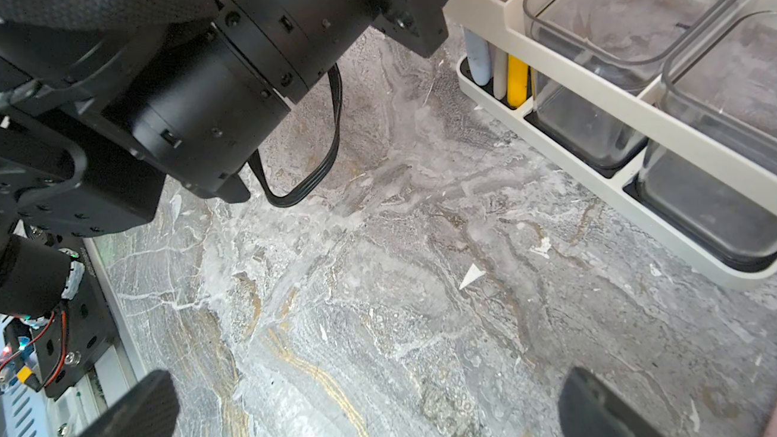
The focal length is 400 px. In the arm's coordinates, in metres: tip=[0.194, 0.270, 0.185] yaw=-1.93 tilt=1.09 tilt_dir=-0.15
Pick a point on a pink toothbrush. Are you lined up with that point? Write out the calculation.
Pink toothbrush: at (775, 433)
Where the gripper would land if it went straight down: (481, 427)
Error right in the picture ≈ 0.136 m
Error up in the picture ≈ -0.002 m
Picture right, in the arm's axes = (cos(yaw), sin(yaw)) = (cos(-1.93), sin(-1.93)) = (-0.352, -0.936)
Picture up, in the arm's axes = (-sin(yaw), cos(yaw)) = (0.936, -0.352)
Move = error right × picture right + error up × picture up = 0.136 × (-0.352, -0.936) + (-0.002) × (0.936, -0.352) = (-0.050, -0.127) m
Goal = tip + move = (0.194, 0.270) + (-0.050, -0.127) = (0.144, 0.143) m
Length of the move = √((-0.050)² + (-0.127)²) = 0.136 m
Lined up (within 0.02 m)? 0.136 ≥ 0.02, so no
